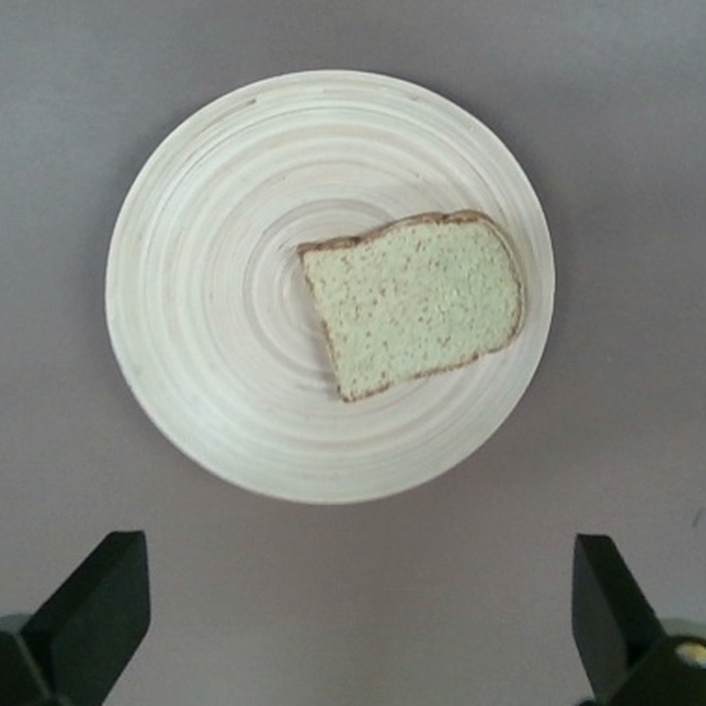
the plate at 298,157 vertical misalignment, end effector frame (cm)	up: 13
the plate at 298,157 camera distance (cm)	48
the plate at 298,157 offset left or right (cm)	left: 6
